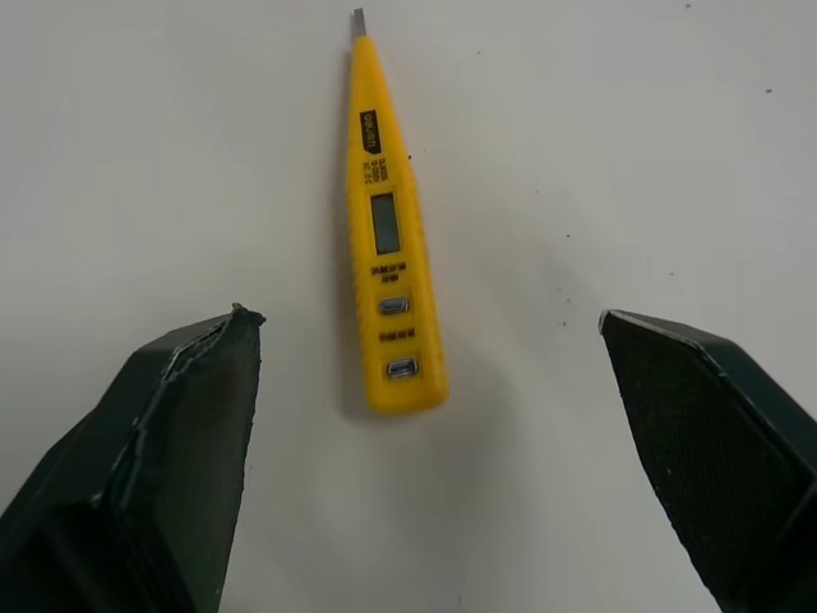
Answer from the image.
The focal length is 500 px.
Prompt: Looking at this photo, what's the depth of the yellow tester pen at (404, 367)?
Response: 11 centimetres.

